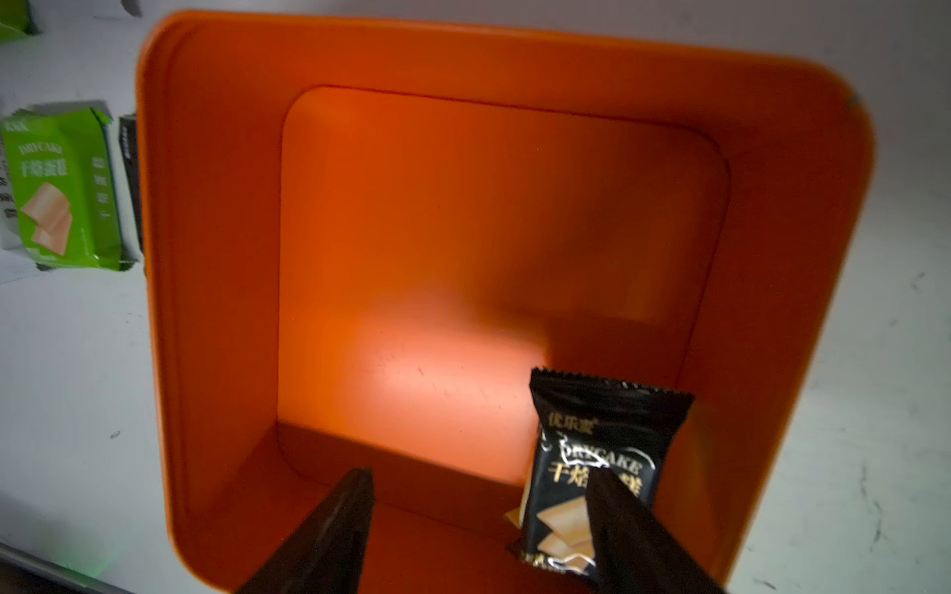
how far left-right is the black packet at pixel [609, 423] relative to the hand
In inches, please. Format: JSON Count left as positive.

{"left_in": -1.8}

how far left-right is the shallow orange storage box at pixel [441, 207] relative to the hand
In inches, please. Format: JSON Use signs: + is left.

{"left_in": 0.6}

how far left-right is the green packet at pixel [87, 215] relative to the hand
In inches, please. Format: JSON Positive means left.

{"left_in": 7.4}

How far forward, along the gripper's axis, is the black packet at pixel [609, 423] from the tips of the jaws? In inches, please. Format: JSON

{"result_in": 0.9}

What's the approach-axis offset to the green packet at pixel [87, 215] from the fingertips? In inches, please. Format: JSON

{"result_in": 3.7}

